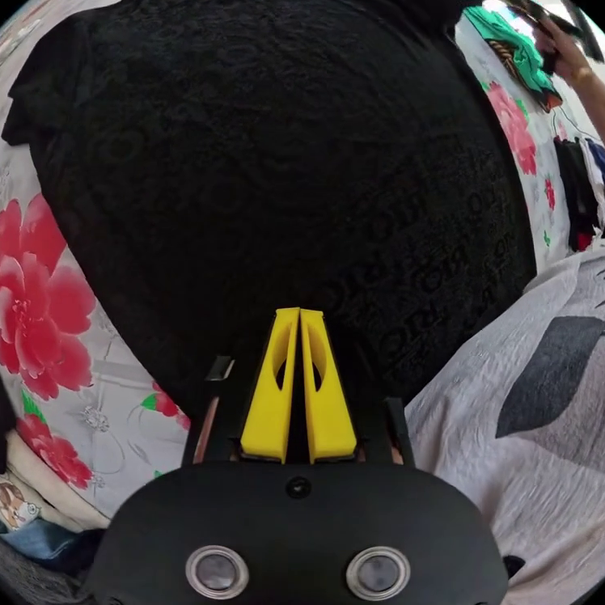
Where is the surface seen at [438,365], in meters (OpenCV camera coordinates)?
(0.175, 0.079, 0.254)

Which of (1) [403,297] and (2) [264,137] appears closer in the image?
(2) [264,137]

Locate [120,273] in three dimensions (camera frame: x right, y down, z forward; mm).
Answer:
(-137, -23, 138)

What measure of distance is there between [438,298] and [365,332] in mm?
101

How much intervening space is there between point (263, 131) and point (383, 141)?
0.372 ft

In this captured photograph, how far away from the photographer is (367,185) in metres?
0.181

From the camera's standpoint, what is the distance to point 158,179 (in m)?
0.132

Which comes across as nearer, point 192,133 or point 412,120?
point 192,133

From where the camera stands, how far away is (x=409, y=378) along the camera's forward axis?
241 mm

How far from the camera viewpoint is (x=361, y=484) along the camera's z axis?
0.044 m

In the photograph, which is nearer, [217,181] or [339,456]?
[339,456]

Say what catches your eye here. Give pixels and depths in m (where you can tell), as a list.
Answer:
- floral bedspread (35,304)
- black sweater (268,150): 0.151 m

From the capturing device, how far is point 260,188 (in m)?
0.156

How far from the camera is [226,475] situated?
0.148 ft

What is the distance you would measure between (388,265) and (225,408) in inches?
7.32

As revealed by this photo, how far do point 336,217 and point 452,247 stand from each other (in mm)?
150

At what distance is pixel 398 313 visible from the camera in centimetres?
21.8

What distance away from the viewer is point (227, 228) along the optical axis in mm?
156
